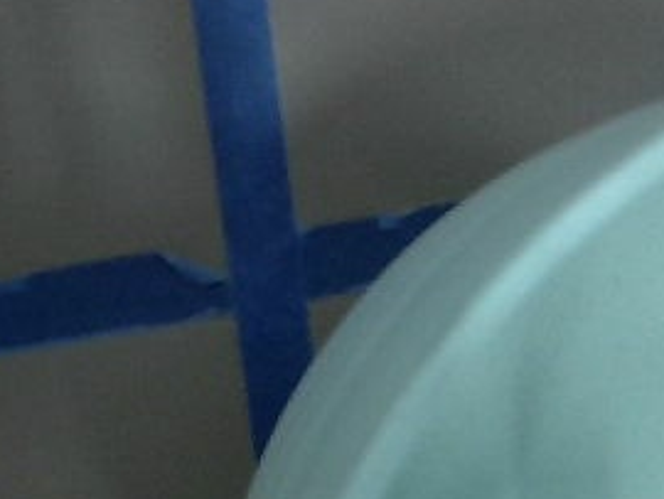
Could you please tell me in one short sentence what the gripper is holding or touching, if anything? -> No gripper is visible in the photo, so I can't see it holding or touching anything.
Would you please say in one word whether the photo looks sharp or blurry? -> Blurry
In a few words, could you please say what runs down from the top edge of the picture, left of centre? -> A strip of blue tape
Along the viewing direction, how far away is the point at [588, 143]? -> The point at [588, 143] has a depth from the camera of 146 mm.
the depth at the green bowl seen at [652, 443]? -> The camera depth at the green bowl seen at [652, 443] is 159 mm.
